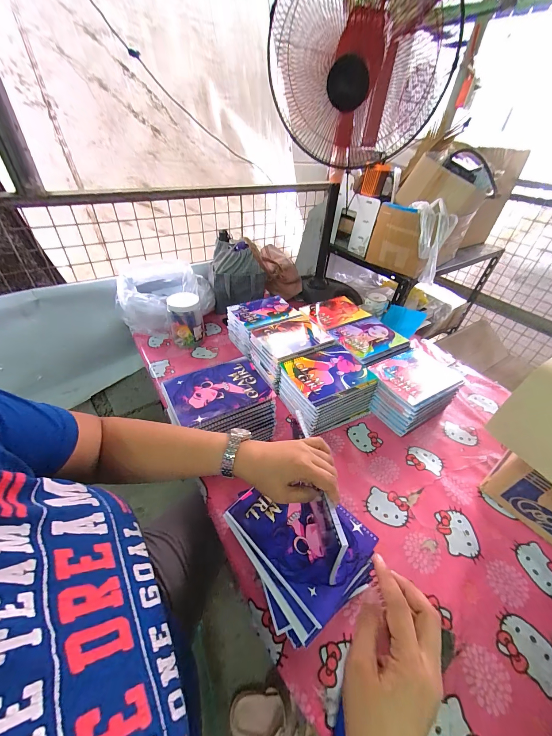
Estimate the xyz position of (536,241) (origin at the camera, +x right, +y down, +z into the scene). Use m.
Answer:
(1.259, -0.612, 1.348)

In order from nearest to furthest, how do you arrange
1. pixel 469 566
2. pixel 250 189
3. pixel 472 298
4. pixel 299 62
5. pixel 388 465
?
pixel 469 566 → pixel 388 465 → pixel 299 62 → pixel 250 189 → pixel 472 298

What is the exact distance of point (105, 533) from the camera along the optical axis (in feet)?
0.86

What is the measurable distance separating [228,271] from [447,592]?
1.00 metres

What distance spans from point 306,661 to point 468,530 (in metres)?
0.37

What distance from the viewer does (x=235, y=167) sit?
4.546 ft

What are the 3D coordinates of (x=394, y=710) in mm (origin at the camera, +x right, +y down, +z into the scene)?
(88, 253, 207)

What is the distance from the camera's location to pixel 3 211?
72.5 cm

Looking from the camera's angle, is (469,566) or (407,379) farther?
(407,379)

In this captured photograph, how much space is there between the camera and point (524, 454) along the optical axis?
1.507 ft

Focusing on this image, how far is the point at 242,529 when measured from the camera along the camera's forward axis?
44.3 cm

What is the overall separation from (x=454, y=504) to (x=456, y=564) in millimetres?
113

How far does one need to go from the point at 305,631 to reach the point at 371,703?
172 millimetres

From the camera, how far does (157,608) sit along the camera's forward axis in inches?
10.08

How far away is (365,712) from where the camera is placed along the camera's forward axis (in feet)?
0.70

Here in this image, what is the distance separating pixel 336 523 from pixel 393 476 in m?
0.36

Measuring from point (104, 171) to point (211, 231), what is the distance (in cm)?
57.8

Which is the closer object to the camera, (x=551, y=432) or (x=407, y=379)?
(x=551, y=432)

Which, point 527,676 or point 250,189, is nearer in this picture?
point 527,676

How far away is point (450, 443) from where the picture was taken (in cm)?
69.6

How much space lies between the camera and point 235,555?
49.1 cm

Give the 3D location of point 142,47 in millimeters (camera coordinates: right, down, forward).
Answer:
(-518, -1246, 1084)

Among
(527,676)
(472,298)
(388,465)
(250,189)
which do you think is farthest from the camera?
(472,298)
